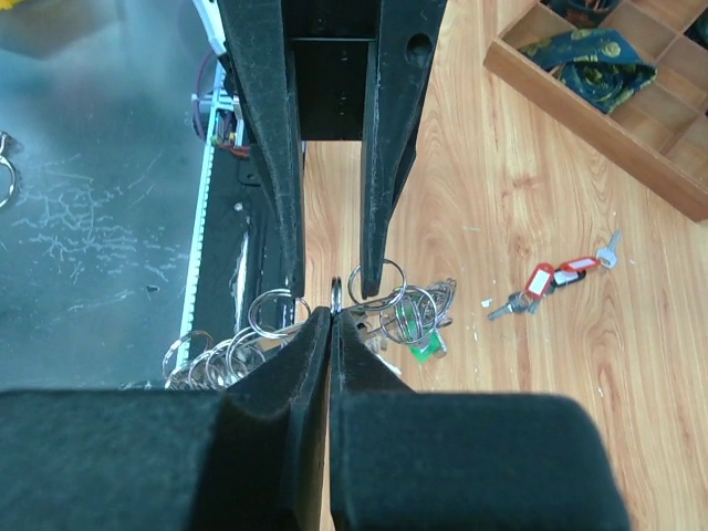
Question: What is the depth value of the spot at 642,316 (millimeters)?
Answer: It's about 508 mm away.

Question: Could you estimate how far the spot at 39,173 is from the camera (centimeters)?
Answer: Estimated at 54.7 cm.

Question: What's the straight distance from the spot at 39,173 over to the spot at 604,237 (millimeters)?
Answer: approx 722 mm

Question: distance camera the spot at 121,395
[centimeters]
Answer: That's 3.3 cm.

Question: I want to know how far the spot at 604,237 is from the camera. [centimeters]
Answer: 53.3 cm.

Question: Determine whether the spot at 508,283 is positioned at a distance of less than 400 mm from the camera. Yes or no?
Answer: no

